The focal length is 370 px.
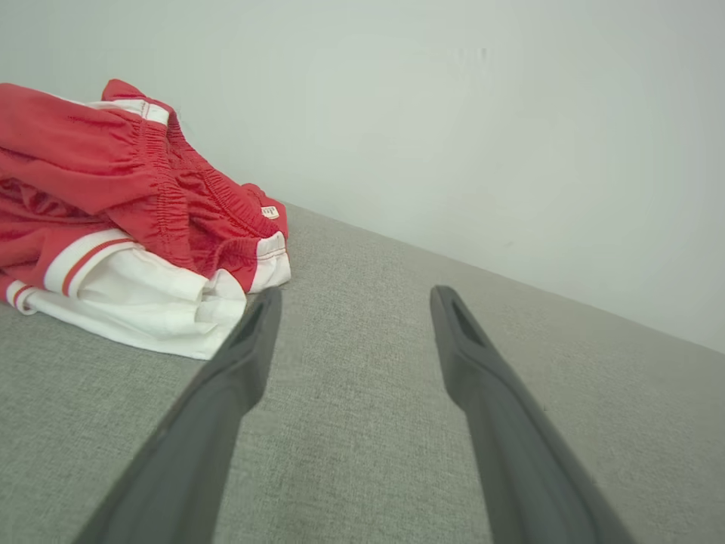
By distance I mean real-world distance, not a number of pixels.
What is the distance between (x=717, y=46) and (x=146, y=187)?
2.373 ft

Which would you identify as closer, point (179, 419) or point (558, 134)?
point (179, 419)

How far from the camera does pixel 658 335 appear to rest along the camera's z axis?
0.493m

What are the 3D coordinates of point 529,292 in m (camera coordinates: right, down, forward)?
(0.212, 0.027, 0.466)

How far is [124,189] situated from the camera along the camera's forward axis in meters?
0.198

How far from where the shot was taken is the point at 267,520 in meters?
0.163

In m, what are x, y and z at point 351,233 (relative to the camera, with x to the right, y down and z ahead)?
(-0.012, -0.047, 0.449)

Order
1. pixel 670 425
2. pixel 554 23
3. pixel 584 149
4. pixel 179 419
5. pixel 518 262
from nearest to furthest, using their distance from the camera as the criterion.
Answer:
pixel 179 419 → pixel 670 425 → pixel 554 23 → pixel 584 149 → pixel 518 262

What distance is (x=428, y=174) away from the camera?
0.598 m

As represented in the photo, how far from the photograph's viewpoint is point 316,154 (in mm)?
594

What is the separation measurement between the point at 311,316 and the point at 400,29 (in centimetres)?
44.8

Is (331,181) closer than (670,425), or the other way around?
(670,425)

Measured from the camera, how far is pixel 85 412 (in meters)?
0.174

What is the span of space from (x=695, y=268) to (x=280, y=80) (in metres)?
0.765

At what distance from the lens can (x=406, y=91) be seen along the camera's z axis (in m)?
0.548

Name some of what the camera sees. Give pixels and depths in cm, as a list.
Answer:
- white hem (131, 295): 21.0 cm

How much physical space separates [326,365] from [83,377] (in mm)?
139

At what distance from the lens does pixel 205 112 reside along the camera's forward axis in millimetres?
577
